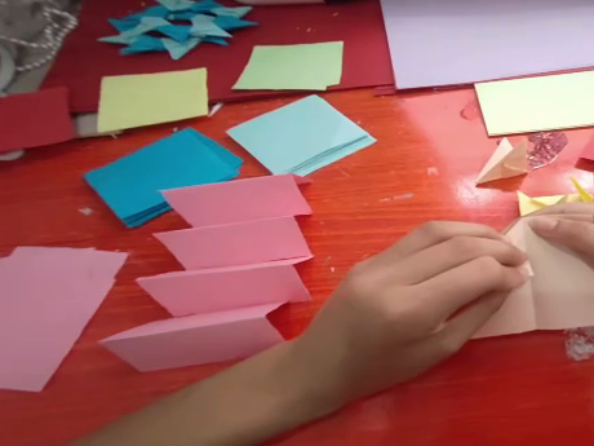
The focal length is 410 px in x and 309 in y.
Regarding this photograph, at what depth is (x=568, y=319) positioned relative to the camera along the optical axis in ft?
0.548

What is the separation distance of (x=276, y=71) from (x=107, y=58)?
0.476ft

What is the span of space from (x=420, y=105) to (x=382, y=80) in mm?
50

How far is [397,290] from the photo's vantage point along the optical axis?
150mm

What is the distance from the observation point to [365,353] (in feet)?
0.533

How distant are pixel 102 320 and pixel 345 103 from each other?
24.5cm

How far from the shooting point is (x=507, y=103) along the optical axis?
278 mm

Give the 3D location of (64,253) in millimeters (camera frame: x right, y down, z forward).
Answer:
(-133, 26, 339)

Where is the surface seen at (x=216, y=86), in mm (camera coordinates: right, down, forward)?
(-59, -150, 390)

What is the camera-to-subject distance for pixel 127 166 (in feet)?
1.193

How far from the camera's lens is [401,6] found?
14.90 inches

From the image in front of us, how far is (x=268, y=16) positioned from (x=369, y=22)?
0.103 metres

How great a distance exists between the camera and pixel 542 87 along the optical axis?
274 millimetres

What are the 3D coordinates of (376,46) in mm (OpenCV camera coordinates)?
(67, -207, 363)

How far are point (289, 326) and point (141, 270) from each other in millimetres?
116

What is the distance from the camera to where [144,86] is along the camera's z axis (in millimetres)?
408

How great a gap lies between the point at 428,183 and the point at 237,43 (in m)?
0.274

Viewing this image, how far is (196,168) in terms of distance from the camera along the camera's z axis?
341mm
